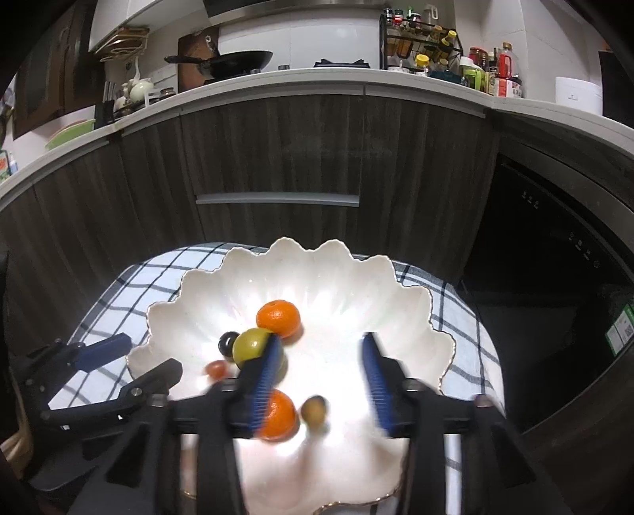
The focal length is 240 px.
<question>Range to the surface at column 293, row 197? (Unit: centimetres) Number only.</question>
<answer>74.9</answer>
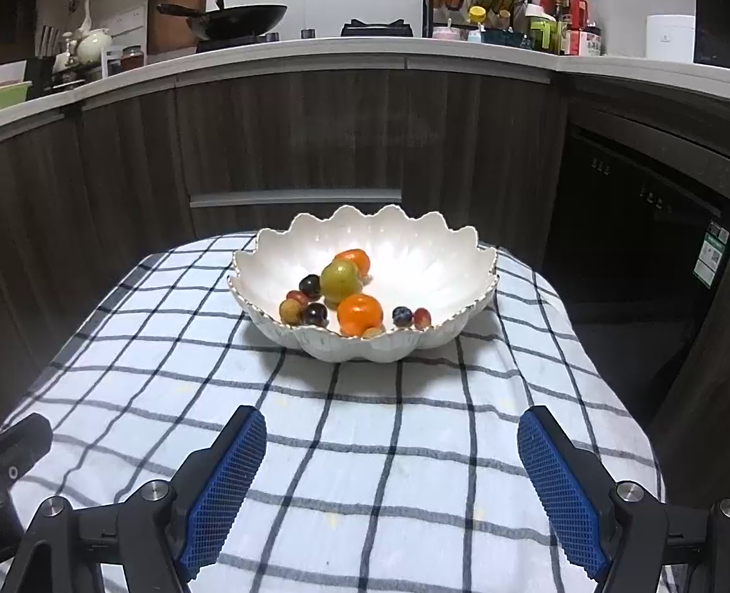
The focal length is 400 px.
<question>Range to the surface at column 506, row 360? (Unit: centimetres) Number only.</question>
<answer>35.0</answer>
